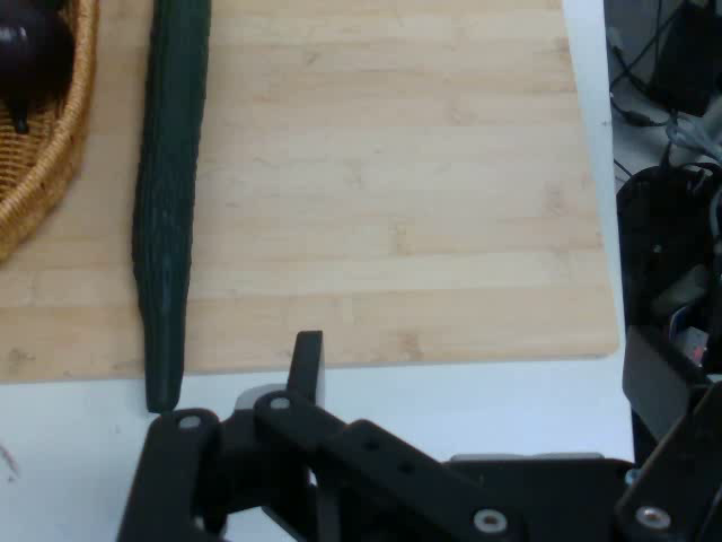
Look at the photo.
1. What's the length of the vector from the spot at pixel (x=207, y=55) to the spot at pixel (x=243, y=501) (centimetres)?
39.3
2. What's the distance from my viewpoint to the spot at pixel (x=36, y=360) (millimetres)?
402
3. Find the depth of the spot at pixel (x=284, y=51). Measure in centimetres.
49.2
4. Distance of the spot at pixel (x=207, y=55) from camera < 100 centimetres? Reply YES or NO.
YES
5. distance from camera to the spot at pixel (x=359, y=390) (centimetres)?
40.2
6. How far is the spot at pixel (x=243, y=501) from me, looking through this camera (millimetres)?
137
